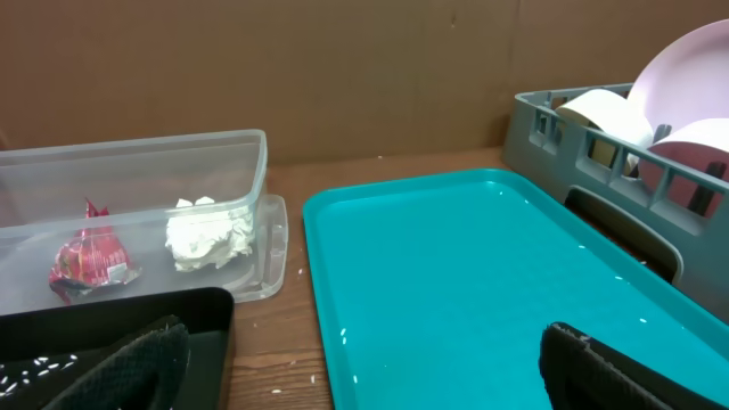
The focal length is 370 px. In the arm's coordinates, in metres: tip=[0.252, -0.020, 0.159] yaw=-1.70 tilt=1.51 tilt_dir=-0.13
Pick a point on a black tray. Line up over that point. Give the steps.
Black tray: at (54, 334)
Where the gripper would land: below the image
Gap right in the image ≈ -0.248 m
Gap up in the image ≈ 0.134 m
Image right, in the arm's axes = (cos(yaw), sin(yaw)) = (cos(-1.70), sin(-1.70)) = (-0.129, -0.992)
Image up, in the arm's axes = (-sin(yaw), cos(yaw)) = (0.992, -0.129)
Move = gap right × image right + gap up × image up = -0.248 × (-0.129, -0.992) + 0.134 × (0.992, -0.129) = (0.165, 0.229) m
Goal = tip + move = (0.252, -0.020) + (0.165, 0.229) = (0.417, 0.209) m
Distance to move = √(0.165² + 0.229²) = 0.282 m
Lined up before moving (within 0.02 m)? 0.282 ≥ 0.02, so no
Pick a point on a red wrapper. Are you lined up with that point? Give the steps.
Red wrapper: at (92, 265)
Where the gripper would land: below the image
Gap right in the image ≈ -0.232 m
Gap up in the image ≈ 0.177 m
Image right, in the arm's axes = (cos(yaw), sin(yaw)) = (cos(-1.70), sin(-1.70)) = (-0.129, -0.992)
Image up, in the arm's axes = (-sin(yaw), cos(yaw)) = (0.992, -0.129)
Move = gap right × image right + gap up × image up = -0.232 × (-0.129, -0.992) + 0.177 × (0.992, -0.129) = (0.206, 0.207) m
Goal = tip + move = (0.252, -0.020) + (0.206, 0.207) = (0.458, 0.187) m
Distance to move = √(0.206² + 0.207²) = 0.292 m
Lined up (within 0.02 m)? 0.292 ≥ 0.02, so no
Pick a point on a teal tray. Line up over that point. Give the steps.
Teal tray: at (457, 261)
Where the gripper would land: below the image
Gap right in the image ≈ 0.091 m
Gap up in the image ≈ 0.236 m
Image right, in the arm's axes = (cos(yaw), sin(yaw)) = (cos(-1.70), sin(-1.70)) = (-0.129, -0.992)
Image up, in the arm's axes = (-sin(yaw), cos(yaw)) = (0.992, -0.129)
Move = gap right × image right + gap up × image up = 0.091 × (-0.129, -0.992) + 0.236 × (0.992, -0.129) = (0.222, -0.121) m
Goal = tip + move = (0.252, -0.020) + (0.222, -0.121) = (0.474, -0.141) m
Distance to move = √(0.222² + (-0.121)²) = 0.253 m
Lined up before moving (within 0.02 m)? 0.253 ≥ 0.02, so no
